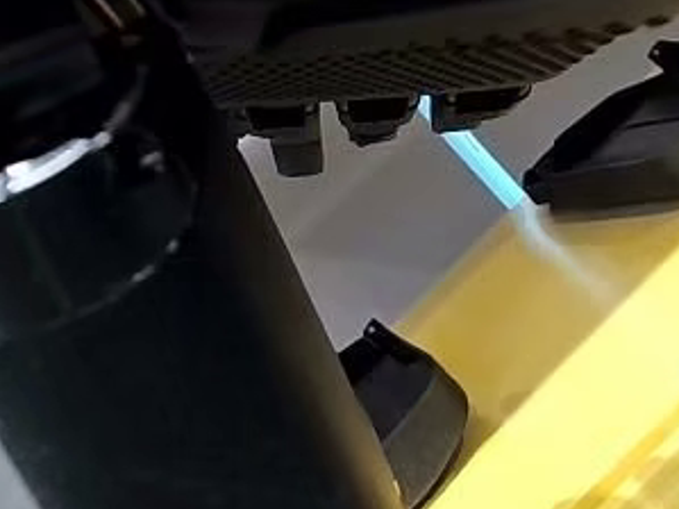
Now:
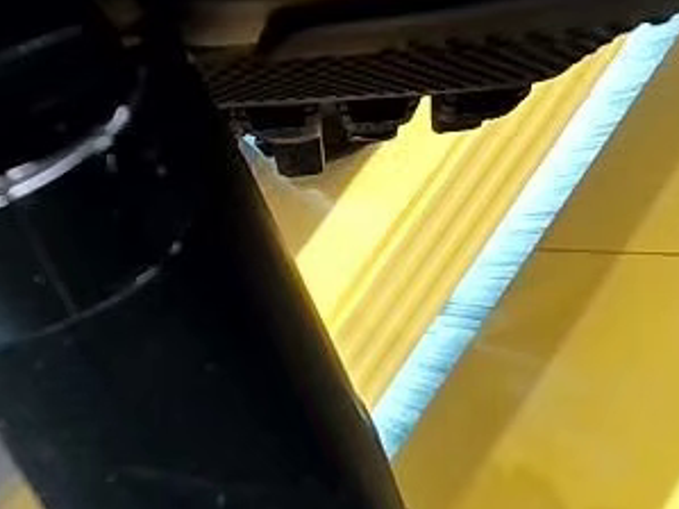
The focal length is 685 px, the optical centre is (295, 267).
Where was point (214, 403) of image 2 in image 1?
on the gripper
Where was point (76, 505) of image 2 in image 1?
on the gripper
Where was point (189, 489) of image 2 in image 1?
on the gripper
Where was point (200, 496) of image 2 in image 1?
on the gripper
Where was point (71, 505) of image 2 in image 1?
on the gripper
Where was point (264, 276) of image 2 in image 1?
on the gripper
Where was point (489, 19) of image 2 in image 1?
on the gripper
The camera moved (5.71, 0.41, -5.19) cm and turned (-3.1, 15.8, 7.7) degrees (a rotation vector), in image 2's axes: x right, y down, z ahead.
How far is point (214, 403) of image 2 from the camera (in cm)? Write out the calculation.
In image 1: it moves with the camera, so can't triangulate
Depth ≈ 6.7 cm
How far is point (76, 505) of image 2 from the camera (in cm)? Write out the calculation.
In image 1: it moves with the camera, so can't triangulate
Depth ≈ 6.8 cm
